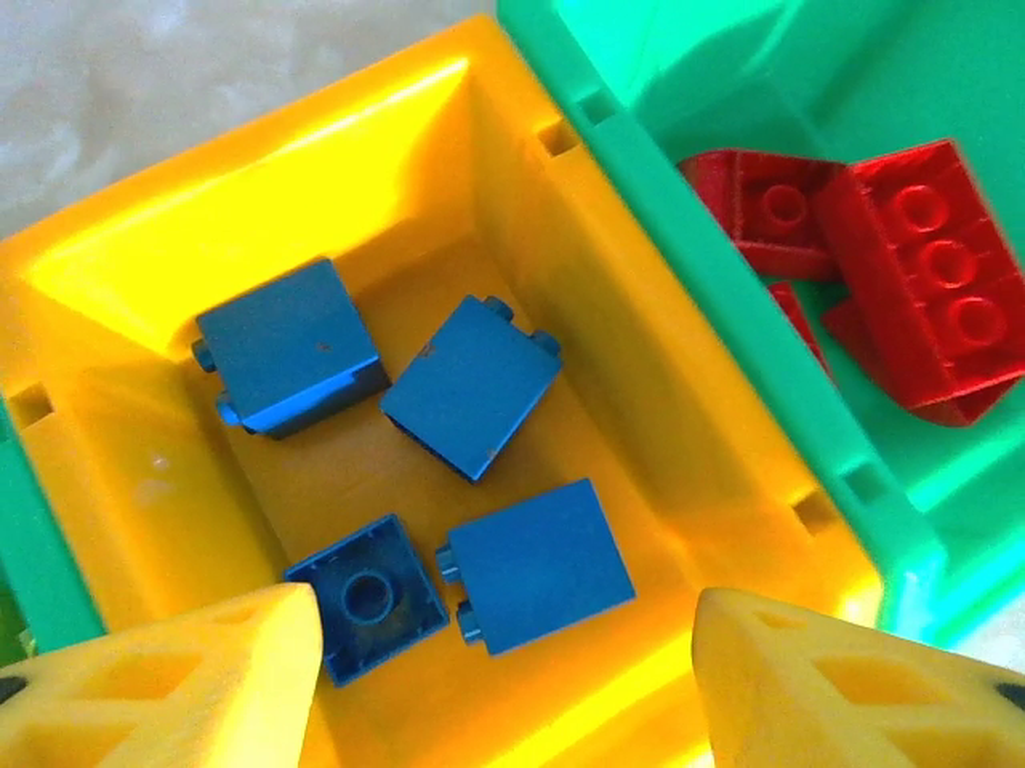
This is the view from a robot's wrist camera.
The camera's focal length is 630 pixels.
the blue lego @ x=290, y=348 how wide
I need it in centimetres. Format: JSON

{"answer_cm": 3.7}

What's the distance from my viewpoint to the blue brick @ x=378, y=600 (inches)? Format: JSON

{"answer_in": 6.3}

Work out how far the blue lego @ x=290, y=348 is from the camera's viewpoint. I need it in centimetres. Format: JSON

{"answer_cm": 16.1}

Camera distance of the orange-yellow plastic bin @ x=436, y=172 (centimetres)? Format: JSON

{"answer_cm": 16.2}

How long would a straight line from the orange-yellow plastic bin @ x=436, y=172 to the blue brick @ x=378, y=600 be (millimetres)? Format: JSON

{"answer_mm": 111}

